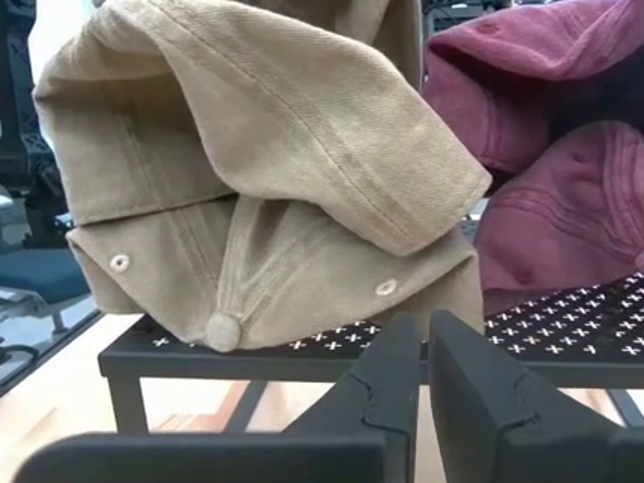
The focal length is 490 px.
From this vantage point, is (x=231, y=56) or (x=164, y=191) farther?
(x=164, y=191)

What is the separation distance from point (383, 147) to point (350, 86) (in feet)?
0.083

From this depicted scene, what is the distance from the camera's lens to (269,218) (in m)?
0.230

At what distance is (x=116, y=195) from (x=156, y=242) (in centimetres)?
2.8

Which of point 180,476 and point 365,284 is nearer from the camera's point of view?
point 180,476

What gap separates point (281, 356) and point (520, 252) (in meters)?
0.137

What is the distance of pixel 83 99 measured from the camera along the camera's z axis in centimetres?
23.6

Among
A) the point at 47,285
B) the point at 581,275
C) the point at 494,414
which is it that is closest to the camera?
the point at 494,414

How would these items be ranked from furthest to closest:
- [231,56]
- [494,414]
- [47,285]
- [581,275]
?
[47,285] > [581,275] > [231,56] > [494,414]

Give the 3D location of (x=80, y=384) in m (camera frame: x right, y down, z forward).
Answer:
(-0.212, 0.127, 0.457)

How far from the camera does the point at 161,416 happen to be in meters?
0.404

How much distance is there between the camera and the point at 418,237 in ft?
0.608

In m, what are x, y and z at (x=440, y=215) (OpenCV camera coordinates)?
(0.045, -0.010, 0.182)

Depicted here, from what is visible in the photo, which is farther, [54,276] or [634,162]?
[54,276]

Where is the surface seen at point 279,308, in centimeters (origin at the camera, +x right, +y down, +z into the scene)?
(-1.8, 3.0, 22.4)

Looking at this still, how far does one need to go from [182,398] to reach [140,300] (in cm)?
21.9

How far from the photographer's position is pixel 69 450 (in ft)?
0.120

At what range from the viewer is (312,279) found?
21.7 cm

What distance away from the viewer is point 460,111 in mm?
260

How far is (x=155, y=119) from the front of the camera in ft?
0.809

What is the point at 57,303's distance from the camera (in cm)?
137.9

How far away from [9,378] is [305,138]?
436mm

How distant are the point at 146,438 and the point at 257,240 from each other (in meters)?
0.196
